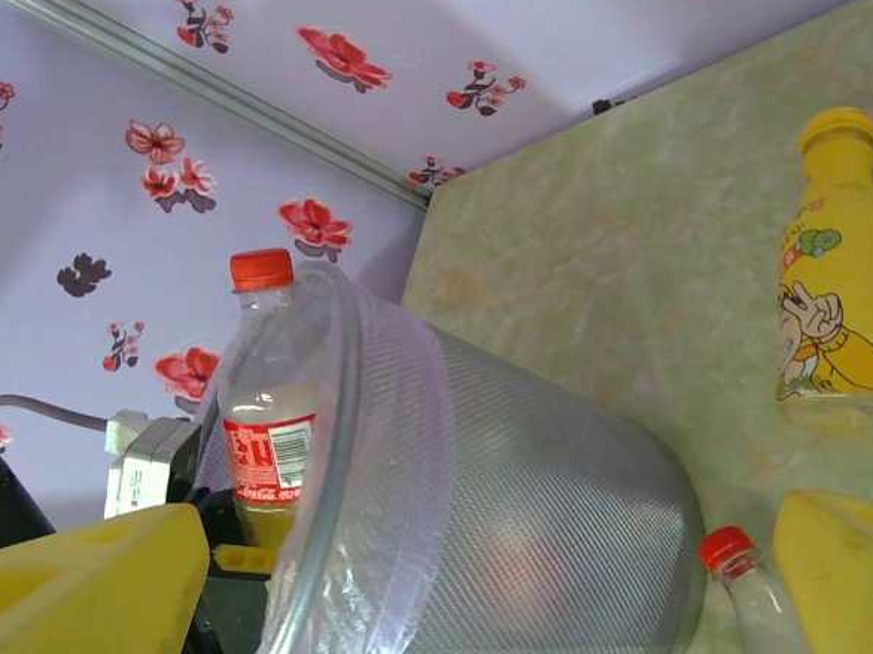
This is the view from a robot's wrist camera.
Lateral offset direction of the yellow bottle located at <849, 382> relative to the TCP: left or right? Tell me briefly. right
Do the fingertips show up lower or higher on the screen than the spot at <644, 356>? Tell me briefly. In the shot, the fingertips appear lower than the spot at <644, 356>.
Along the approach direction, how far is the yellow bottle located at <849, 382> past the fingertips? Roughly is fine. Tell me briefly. Still 0.17 m.
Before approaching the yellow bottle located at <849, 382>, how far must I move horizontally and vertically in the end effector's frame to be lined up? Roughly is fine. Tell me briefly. The gripper should go 0.18 m right and 0.08 m down.
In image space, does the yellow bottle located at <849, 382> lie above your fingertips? Yes.
